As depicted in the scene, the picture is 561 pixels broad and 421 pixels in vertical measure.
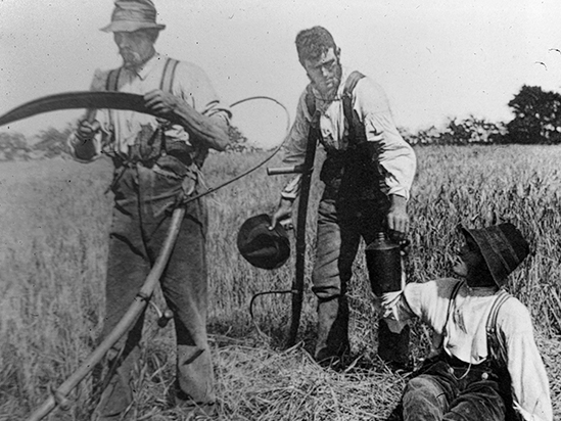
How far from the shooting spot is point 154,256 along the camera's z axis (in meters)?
4.09

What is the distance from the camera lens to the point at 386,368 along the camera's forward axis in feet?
14.8

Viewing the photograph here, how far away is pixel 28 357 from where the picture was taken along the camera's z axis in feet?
12.9

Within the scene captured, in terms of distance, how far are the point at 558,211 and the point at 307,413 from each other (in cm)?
224

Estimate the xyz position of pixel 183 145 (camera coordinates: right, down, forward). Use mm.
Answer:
(-550, -368, 4053)

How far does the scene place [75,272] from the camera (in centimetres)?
405

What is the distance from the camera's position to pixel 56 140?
3.91 metres

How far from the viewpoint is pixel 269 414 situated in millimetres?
4183

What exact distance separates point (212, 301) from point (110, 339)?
64cm

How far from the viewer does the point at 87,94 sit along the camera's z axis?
388cm

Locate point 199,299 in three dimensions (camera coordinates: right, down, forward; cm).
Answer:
(-47, 53, 421)

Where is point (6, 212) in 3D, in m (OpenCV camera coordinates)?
(-1.51, 0.01, 3.93)

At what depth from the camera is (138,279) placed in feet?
13.4

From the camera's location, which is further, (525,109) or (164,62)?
(525,109)

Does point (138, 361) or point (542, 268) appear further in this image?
point (542, 268)

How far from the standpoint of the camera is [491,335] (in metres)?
3.84

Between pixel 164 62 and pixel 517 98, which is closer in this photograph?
pixel 164 62

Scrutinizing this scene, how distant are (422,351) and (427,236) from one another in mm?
745

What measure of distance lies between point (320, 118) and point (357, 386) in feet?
5.43

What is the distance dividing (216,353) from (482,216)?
6.49 ft

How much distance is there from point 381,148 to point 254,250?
38.9 inches
